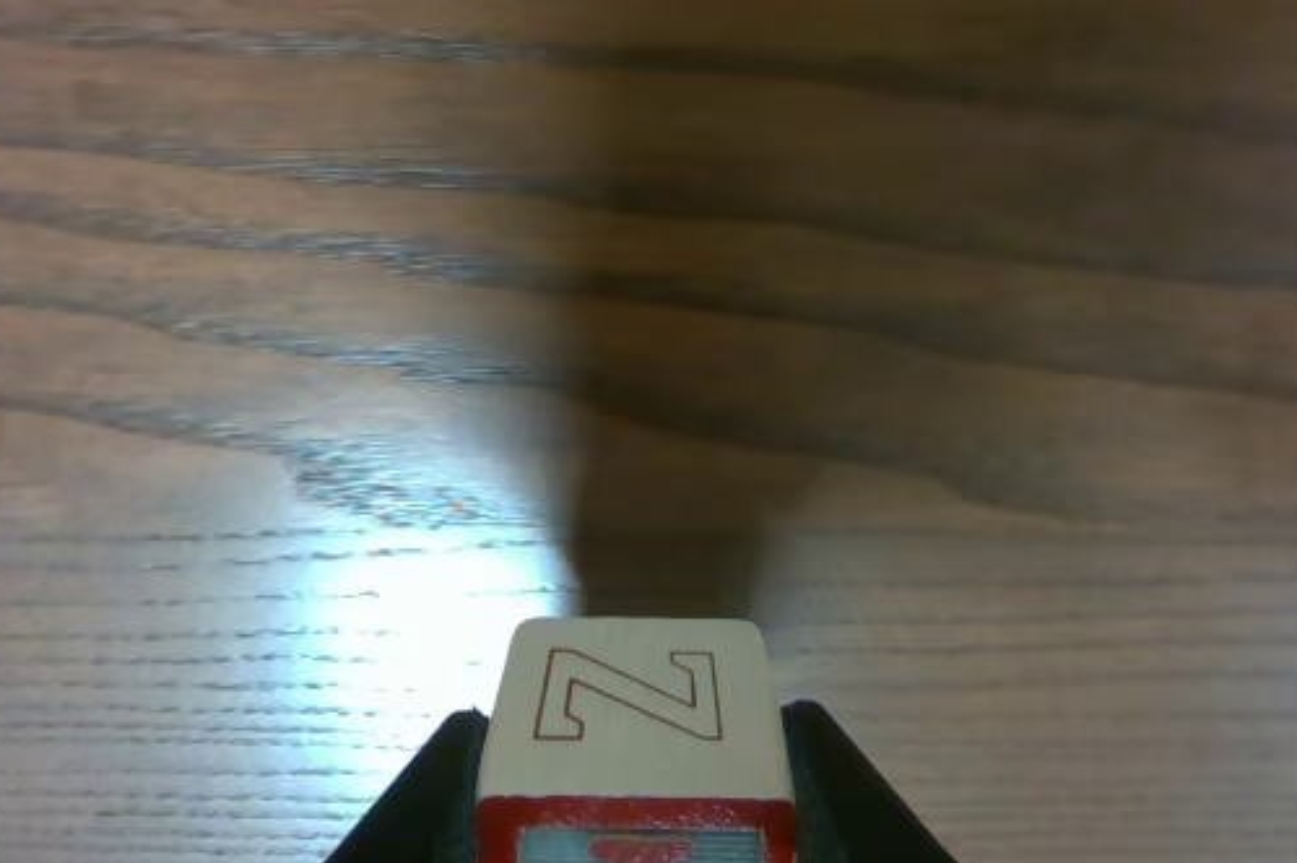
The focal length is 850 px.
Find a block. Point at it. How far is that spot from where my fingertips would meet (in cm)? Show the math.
Where the fingertips would meet: at (619, 774), depth ≈ 9.5 cm
Block: at (638, 814), depth ≈ 7.2 cm
Ahead = object depth - fingertip depth = 7.2 - 9.5 = -2.3 cm
Right of the fingertips ≈ 0.2 cm
Down from the fingertips ≈ -0.5 cm
Straight-line distance = √(ahead² + right² + down²) = √((-2.3)² + 0.2² + (-0.5)²) = 2.4 cm
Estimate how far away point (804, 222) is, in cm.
10.9
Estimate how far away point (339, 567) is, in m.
0.12
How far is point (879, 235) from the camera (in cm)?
10.9
